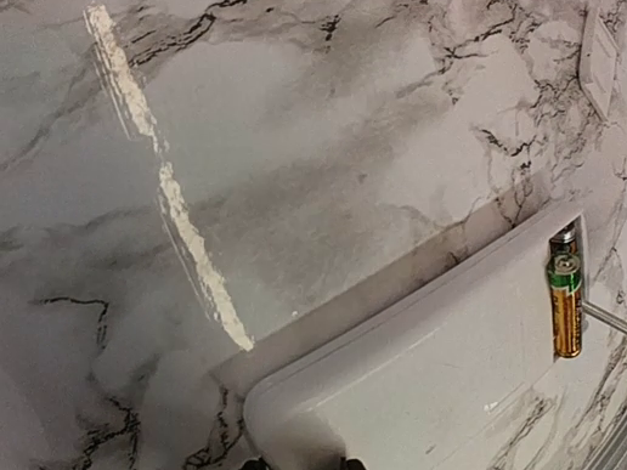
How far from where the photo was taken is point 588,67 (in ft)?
0.458

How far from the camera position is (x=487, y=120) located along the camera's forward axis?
0.396 ft

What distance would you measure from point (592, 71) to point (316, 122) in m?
0.144

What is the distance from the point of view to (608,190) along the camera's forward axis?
0.167 m

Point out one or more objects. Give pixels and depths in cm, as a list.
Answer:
- white remote control [438,366]: 9.8 cm

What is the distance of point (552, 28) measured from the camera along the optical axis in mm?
135

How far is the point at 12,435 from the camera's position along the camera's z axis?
6.9 cm

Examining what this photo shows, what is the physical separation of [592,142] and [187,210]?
0.570ft

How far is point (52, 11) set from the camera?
0.065m

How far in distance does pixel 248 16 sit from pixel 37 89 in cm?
4.9

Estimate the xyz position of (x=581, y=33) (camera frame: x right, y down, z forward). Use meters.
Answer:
(0.123, -0.094, 0.146)

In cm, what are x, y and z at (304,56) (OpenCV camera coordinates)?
(-0.2, -4.3, 9.2)

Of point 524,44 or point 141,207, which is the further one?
point 524,44

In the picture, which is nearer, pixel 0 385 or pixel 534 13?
pixel 0 385

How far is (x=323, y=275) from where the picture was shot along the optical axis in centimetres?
10.1

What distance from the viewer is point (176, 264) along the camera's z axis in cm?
8.4

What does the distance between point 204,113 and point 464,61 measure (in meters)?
0.081

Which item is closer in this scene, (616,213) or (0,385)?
(0,385)
